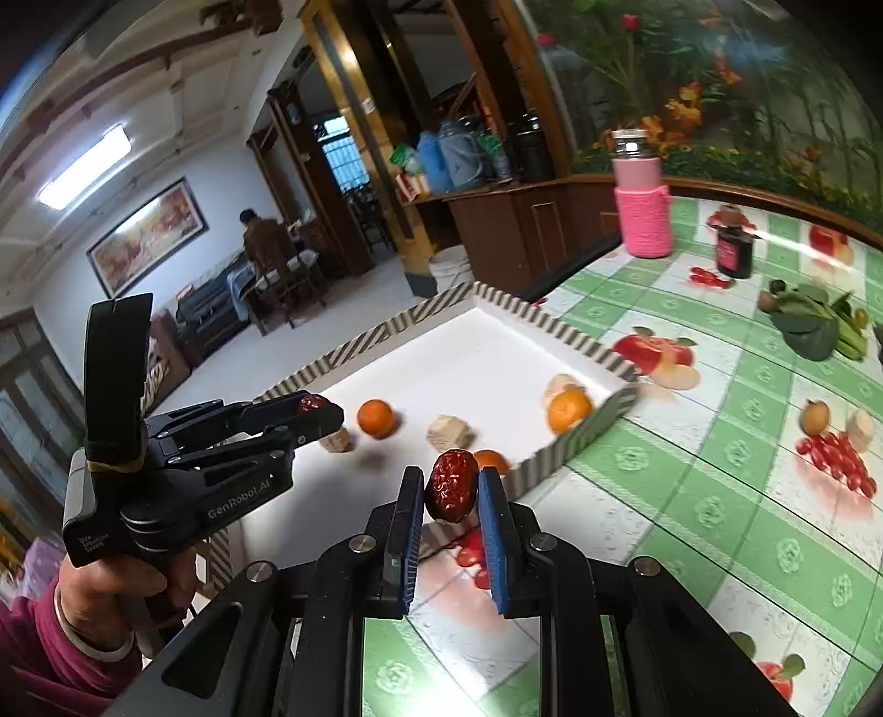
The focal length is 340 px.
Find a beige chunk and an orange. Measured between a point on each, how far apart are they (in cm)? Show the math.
Beige chunk: pixel (448, 432), depth ≈ 23.6 cm
Orange: pixel (572, 404), depth ≈ 21.1 cm
Gap across the image ≈ 8.2 cm
Depth gap = 23.6 - 21.1 = 2.5 cm
Distance = sqrt(gap across the image^2 + depth gap^2) = sqrt(8.2^2 + 2.5^2) = 8.6 cm
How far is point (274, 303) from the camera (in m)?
3.013
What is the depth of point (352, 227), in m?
3.363
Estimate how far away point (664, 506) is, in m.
0.167
